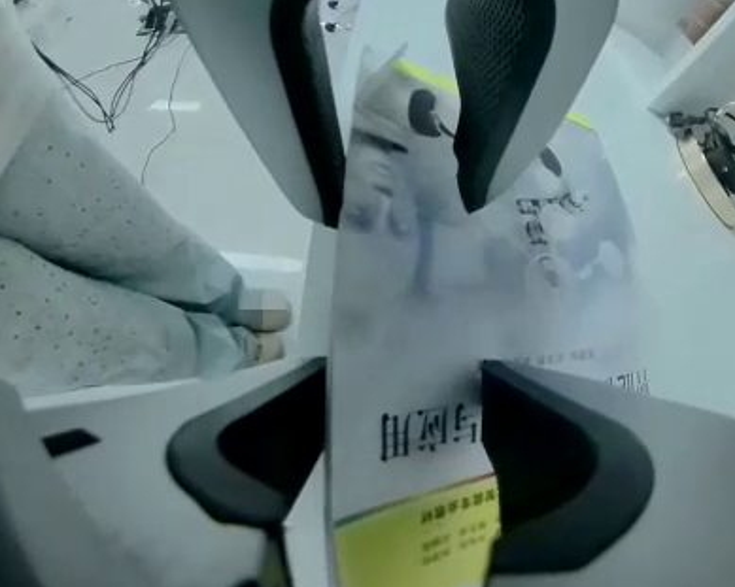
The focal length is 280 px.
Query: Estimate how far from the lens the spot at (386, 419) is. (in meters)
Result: 0.08
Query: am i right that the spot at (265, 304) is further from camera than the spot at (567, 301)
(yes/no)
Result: Yes
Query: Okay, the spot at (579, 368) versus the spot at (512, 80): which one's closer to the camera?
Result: spot at (512, 80)
